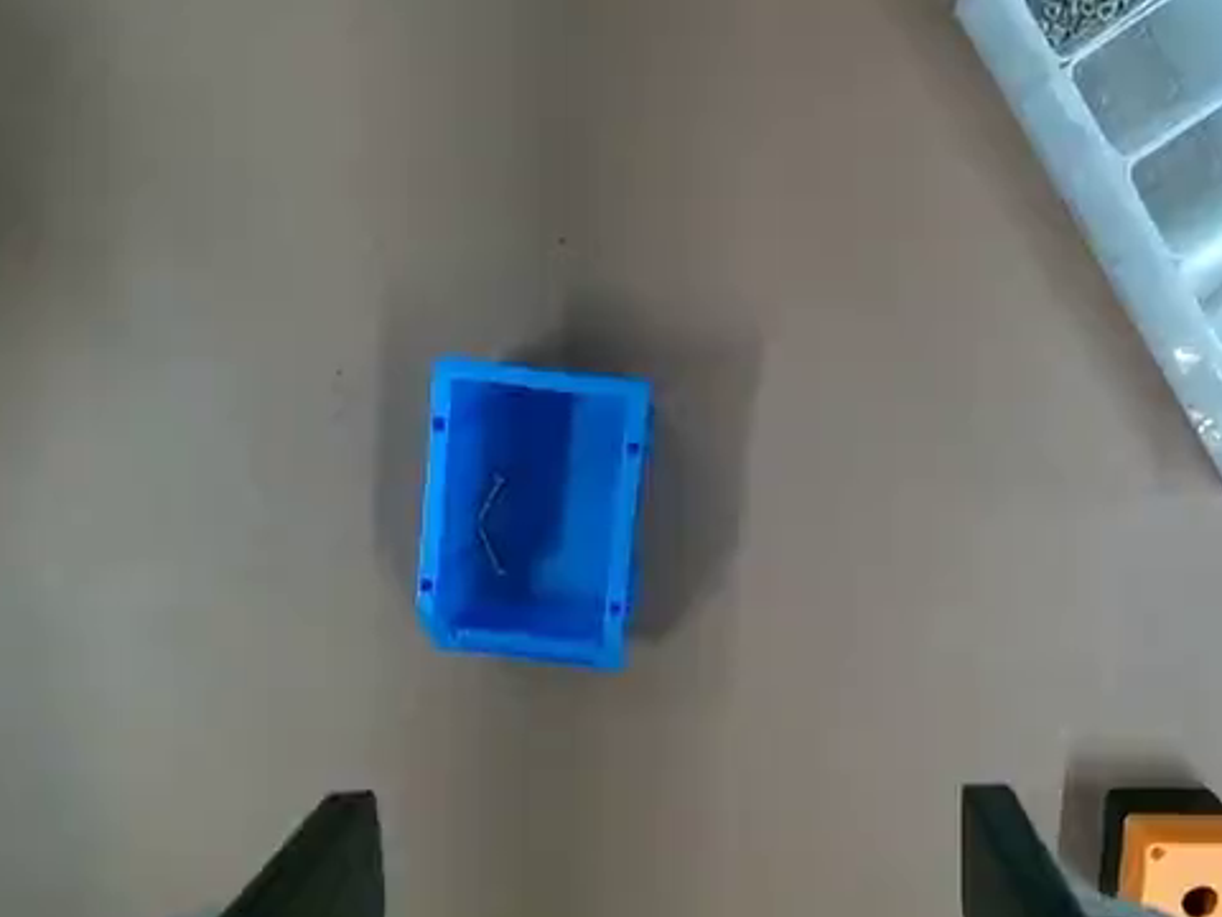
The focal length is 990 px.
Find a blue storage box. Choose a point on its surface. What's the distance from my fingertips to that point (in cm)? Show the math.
Where the fingertips would meet: at (680, 793), depth ≈ 15.6 cm
Blue storage box: at (535, 462), depth ≈ 59.5 cm
Forward = object depth - fingertip depth = 59.5 - 15.6 = 43.9 cm
Right of the fingertips ≈ -11.1 cm
Down from the fingertips ≈ -4.6 cm
Total distance = √(forward² + right² + down²) = √(43.9² + (-11.1)² + (-4.6)²) = 45.5 cm
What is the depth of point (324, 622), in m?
0.615
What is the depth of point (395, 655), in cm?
61.9
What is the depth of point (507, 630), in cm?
57.2
